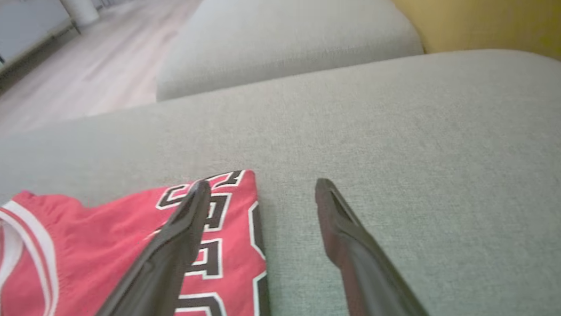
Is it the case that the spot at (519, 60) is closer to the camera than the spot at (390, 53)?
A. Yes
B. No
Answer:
A.
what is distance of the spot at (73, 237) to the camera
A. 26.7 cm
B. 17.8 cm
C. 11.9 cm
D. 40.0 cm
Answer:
B.
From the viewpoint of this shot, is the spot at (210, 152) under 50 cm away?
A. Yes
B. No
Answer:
A.
